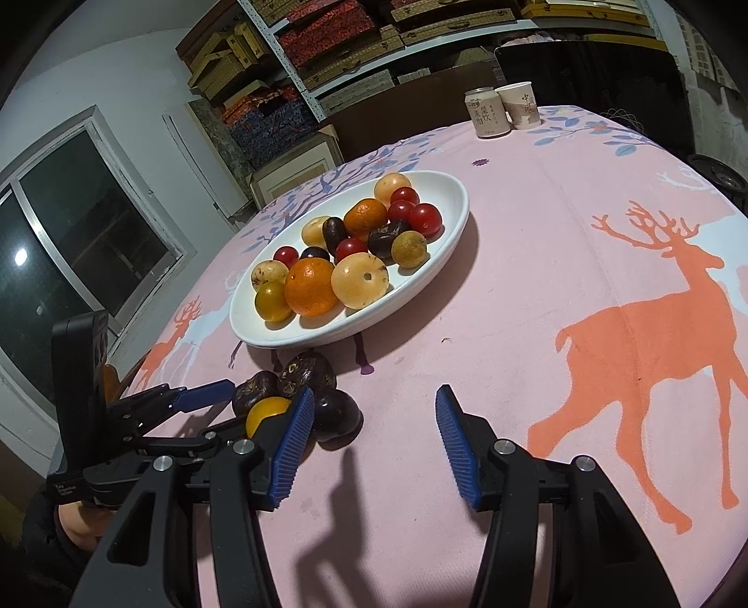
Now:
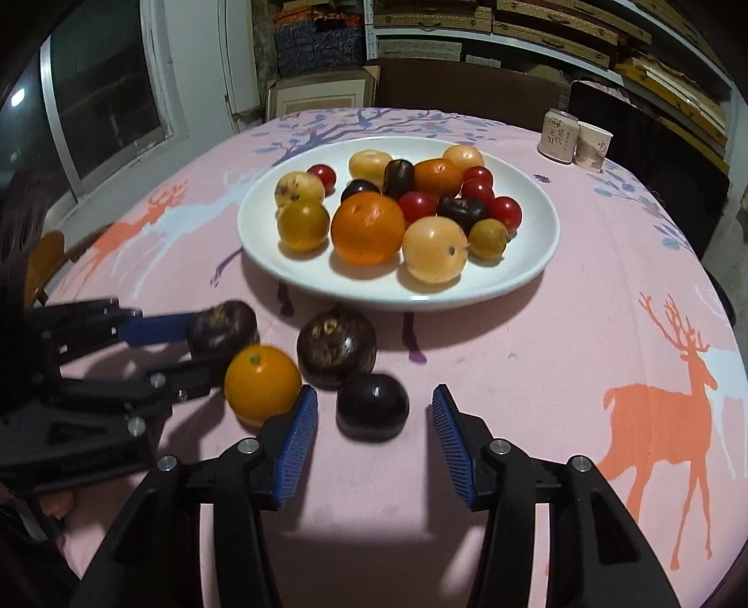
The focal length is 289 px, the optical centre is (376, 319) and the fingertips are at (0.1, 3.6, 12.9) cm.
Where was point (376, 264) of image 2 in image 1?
[328, 309]
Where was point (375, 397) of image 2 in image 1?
[324, 408]
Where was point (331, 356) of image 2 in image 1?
[293, 388]
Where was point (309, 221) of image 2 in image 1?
[272, 299]
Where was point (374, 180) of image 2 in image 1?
[318, 243]
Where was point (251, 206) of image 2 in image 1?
[240, 301]
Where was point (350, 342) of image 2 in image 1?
[306, 374]
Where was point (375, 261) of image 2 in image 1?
[322, 308]
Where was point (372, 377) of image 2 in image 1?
[321, 394]
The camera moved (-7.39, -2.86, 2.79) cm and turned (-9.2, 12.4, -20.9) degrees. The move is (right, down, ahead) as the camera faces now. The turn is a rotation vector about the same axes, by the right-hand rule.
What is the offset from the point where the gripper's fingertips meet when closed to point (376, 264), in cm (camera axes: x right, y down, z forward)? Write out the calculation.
Match in image 1: (328, 309)
Lens distortion: small
With the camera's turn undone = (328, 309) rotated by (9.2, -12.4, 20.9) degrees = (276, 231)
Shift in x = 276 - 376 = -100 px
Pixels from centre = 276 - 376 = -100 px
Depth = (focal length · move right - pixels from centre · move ahead) / shift = (289 · (-7.39) - (-100) · 2.79) / (-100) = (-2135.71 - (-279)) / (-100) = -1856.71 / (-100) = 18.6 cm
Right of the camera = (x - centre x) · depth / focal length = (376 - 376) · 18.6 / 289 = 0.0 cm
Down from the camera = (y - centre y) · depth / focal length = (264 - 319) · 18.6 / 289 = -3.5 cm
Offset = (right, down, depth) - fingertips = (0.0, -3.5, 18.6) - (0.1, 3.6, 12.9) = (-0.1, -7.1, 5.7) cm
Between the fingers? no
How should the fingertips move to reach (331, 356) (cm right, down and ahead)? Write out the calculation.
Match in image 1: (293, 388)
Lens distortion: small
With the camera's turn undone = (293, 388) rotated by (9.2, -12.4, 20.9) degrees = (210, 297)
Shift in x = 210 - 331 = -121 px
Pixels from centre = 210 - 376 = -166 px
Depth = (focal length · move right - pixels from centre · move ahead) / shift = (289 · (-7.39) - (-166) · 2.79) / (-121) = (-2135.71 - (-463.14)) / (-121) = -1672.57 / (-121) = 13.8 cm
Right of the camera = (x - centre x) · depth / focal length = (331 - 376) · 13.8 / 289 = -2.1 cm
Down from the camera = (y - centre y) · depth / focal length = (356 - 319) · 13.8 / 289 = 1.8 cm
Offset = (right, down, depth) - fingertips = (-2.1, 1.8, 13.8) - (0.1, 3.6, 12.9) = (-2.2, -1.8, 0.9) cm
Between the fingers? maybe
